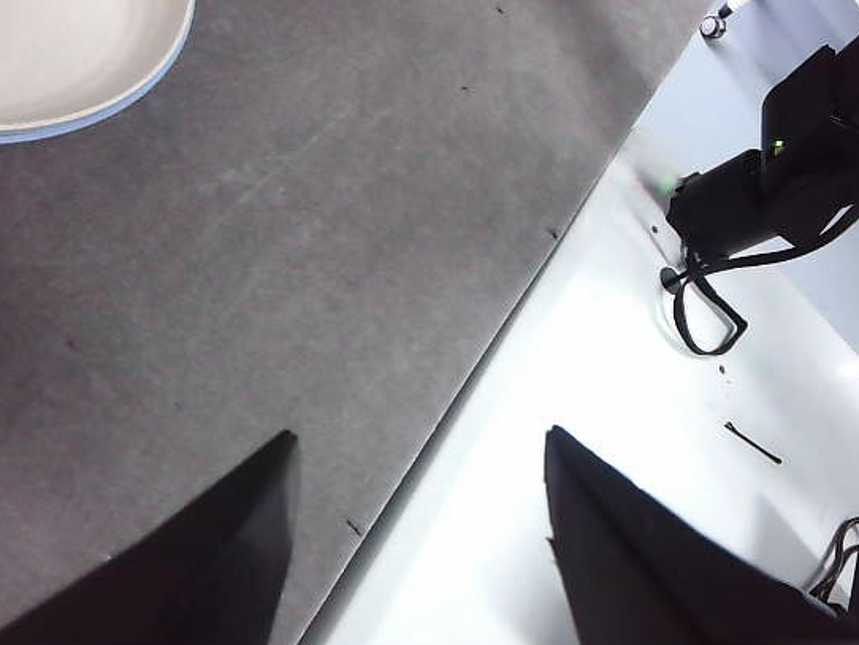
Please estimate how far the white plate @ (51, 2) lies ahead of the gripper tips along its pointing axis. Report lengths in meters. Around 0.232 m.
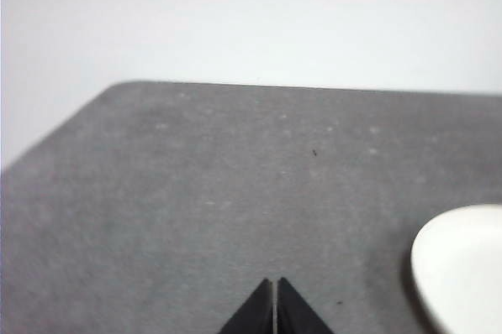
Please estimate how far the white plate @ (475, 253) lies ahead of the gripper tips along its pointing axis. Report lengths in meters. Around 0.179 m.
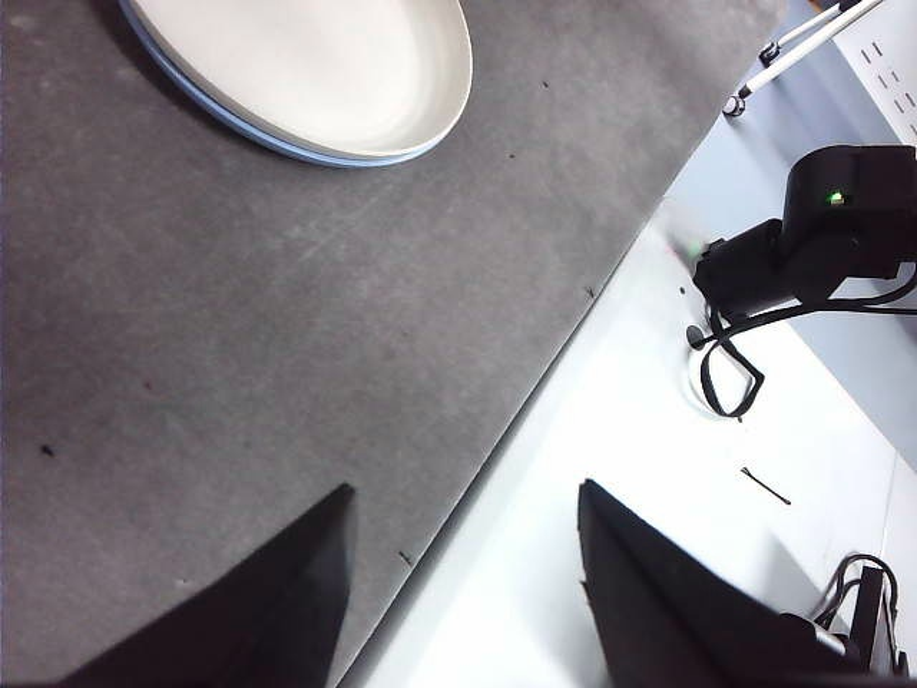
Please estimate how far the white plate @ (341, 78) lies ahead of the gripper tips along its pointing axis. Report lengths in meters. Around 0.298 m.
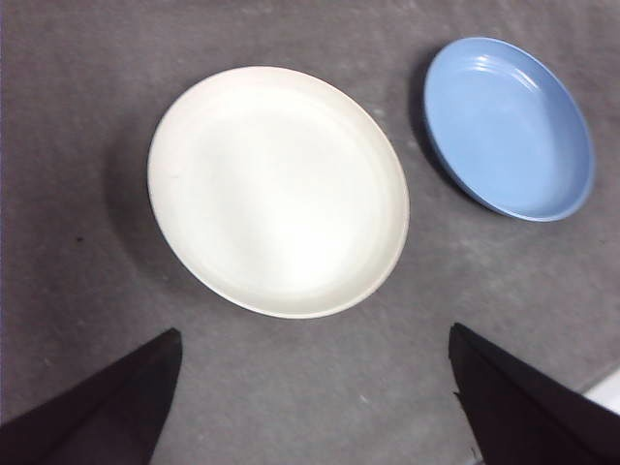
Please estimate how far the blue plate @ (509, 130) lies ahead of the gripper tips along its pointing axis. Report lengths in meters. Around 0.365 m.
